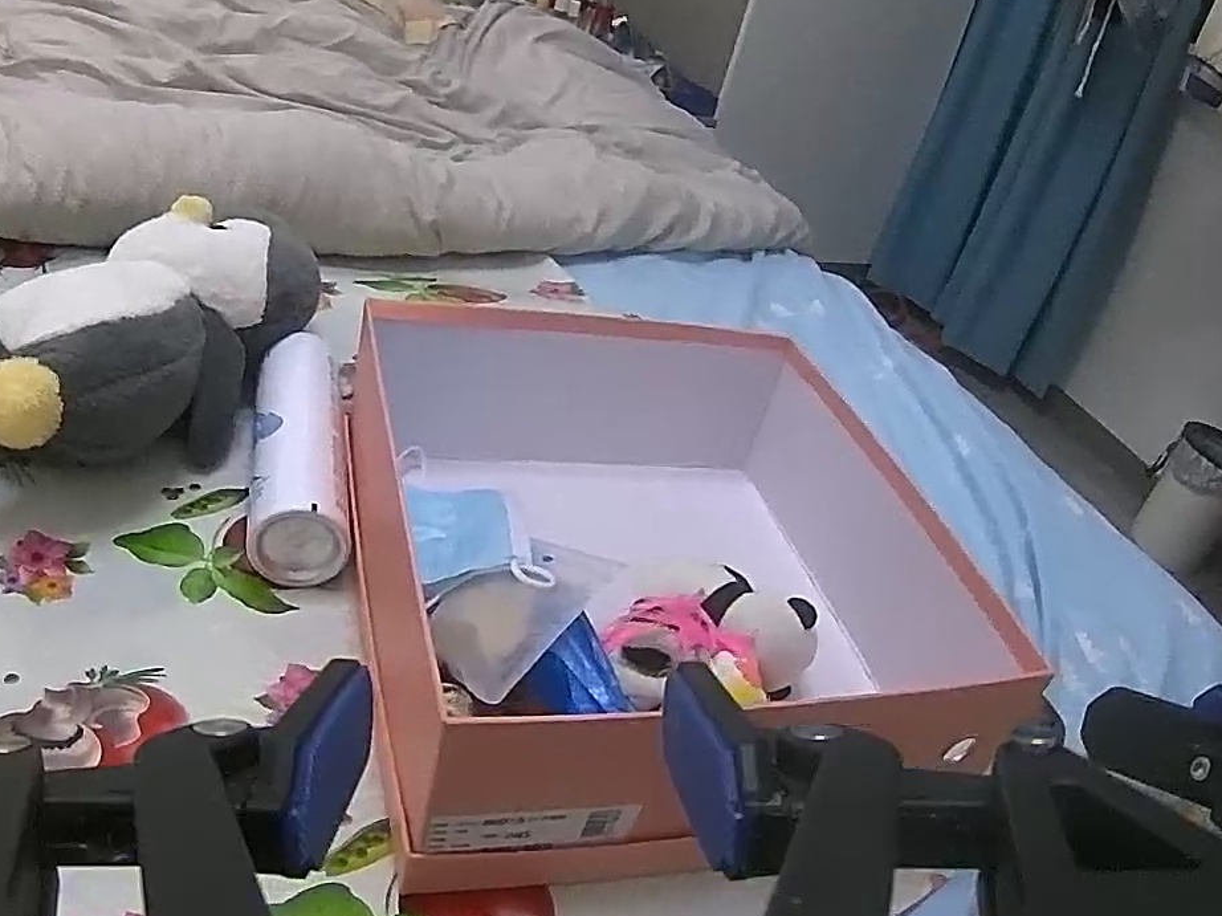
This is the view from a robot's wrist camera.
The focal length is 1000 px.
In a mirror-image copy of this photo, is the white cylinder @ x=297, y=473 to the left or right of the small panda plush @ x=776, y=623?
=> right
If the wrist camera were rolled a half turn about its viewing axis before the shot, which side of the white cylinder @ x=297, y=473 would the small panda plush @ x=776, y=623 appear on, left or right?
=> left
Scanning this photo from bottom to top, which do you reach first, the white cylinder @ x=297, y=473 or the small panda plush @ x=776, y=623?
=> the small panda plush
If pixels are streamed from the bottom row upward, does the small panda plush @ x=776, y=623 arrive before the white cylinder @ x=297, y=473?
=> yes
